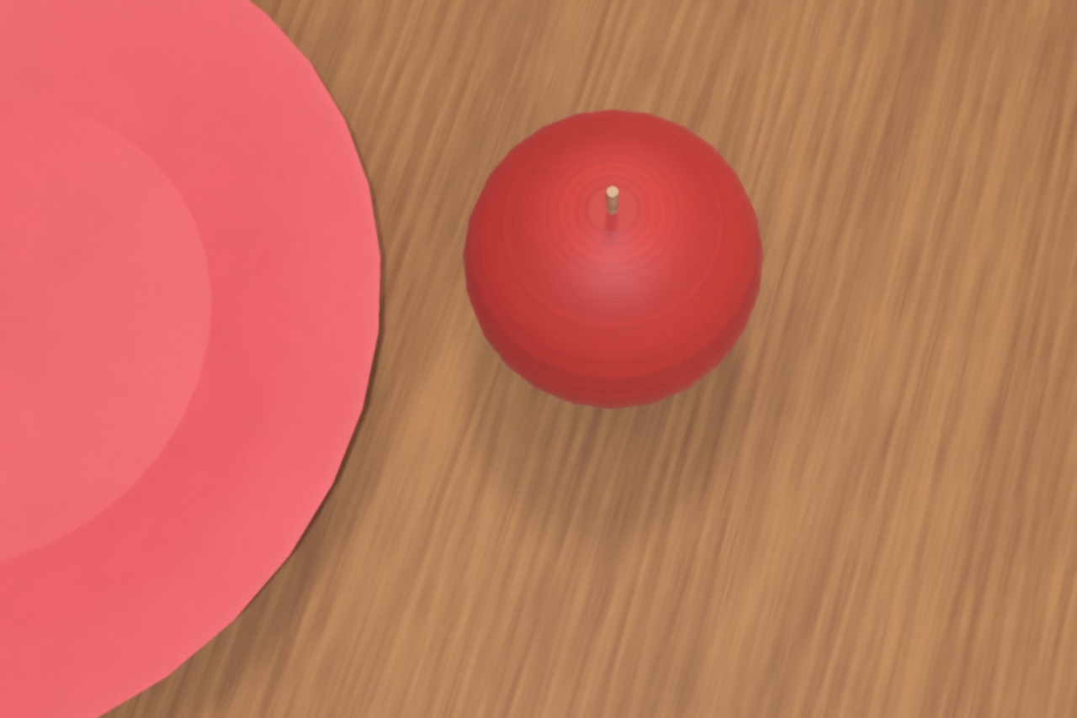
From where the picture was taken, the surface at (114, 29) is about thirty-seven centimetres away.
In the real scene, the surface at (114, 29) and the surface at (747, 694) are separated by twenty-five centimetres, point to point.
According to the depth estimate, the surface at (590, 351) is twenty-nine centimetres from the camera.
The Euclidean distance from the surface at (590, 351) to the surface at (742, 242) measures four centimetres.
